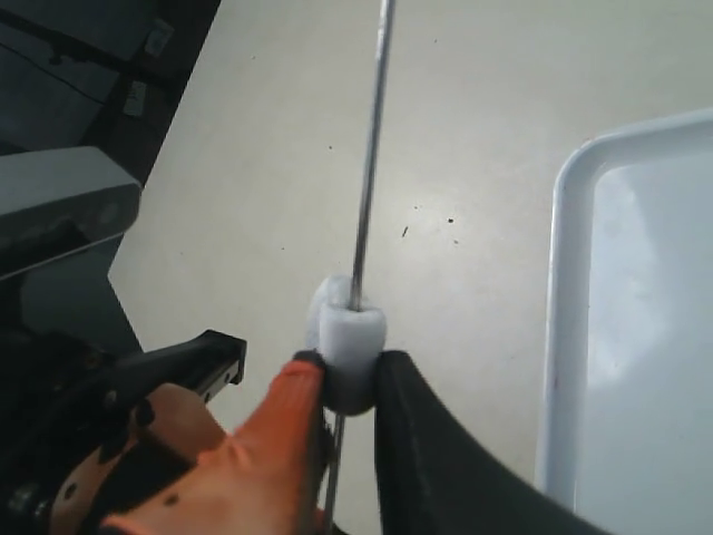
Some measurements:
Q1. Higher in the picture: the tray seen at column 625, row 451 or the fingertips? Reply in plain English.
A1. The fingertips are higher in the picture.

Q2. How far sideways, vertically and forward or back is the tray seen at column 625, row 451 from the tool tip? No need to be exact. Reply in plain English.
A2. Getting the fingertips onto the tray requires moving 13 cm to the right, 11 cm down and 11 cm forward.

